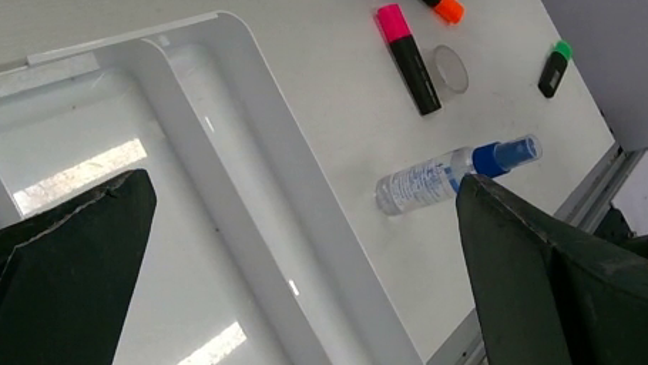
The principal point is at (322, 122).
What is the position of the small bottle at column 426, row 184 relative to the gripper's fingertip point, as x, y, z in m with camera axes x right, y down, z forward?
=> (0.080, 0.028, 0.252)
